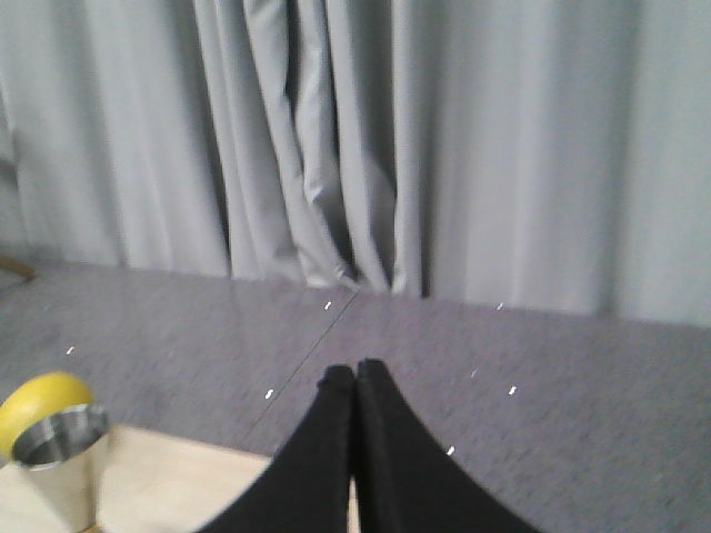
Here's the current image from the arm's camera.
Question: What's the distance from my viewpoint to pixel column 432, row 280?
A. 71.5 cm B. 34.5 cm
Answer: A. 71.5 cm

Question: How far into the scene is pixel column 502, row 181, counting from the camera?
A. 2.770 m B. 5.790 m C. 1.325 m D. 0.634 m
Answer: D. 0.634 m

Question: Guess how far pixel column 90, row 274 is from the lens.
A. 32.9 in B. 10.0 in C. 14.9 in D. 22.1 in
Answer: A. 32.9 in

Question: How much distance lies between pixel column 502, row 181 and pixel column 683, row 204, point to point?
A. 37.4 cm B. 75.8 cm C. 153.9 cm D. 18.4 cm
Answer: D. 18.4 cm

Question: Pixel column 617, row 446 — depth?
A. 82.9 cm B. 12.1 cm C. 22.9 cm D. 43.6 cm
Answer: D. 43.6 cm

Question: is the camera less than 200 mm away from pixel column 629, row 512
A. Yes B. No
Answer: B. No

